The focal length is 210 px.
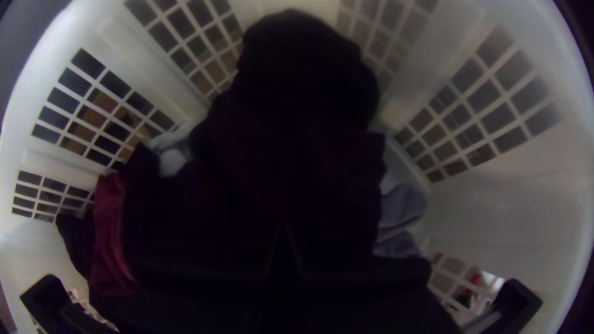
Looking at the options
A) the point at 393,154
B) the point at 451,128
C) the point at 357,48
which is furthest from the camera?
the point at 393,154

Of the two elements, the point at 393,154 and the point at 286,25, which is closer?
the point at 286,25

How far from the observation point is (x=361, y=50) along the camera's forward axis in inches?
7.12

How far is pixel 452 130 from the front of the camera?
148 mm

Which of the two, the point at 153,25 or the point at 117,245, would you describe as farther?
the point at 117,245

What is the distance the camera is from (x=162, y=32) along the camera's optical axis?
0.138 m

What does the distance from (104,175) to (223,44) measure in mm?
211

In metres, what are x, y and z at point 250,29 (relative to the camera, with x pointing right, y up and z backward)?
(-0.031, 0.136, -0.171)

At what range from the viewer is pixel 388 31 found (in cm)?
13.7

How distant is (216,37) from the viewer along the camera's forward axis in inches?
7.16

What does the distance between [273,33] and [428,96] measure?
15.2cm

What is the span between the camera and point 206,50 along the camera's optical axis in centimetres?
18.9

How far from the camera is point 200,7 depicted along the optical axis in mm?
141

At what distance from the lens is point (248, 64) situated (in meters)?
0.185

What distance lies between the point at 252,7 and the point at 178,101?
132 millimetres

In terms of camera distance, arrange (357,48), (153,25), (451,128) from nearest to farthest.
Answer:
(153,25), (451,128), (357,48)

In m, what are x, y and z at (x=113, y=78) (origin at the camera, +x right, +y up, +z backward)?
(-0.153, 0.085, -0.135)

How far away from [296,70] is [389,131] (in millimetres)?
143

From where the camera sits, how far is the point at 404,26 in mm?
120

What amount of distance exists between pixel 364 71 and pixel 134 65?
0.218 m

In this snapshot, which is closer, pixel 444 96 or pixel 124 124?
pixel 444 96

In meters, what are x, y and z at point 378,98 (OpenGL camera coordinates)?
(0.108, 0.081, -0.210)

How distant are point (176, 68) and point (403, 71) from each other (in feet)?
0.730
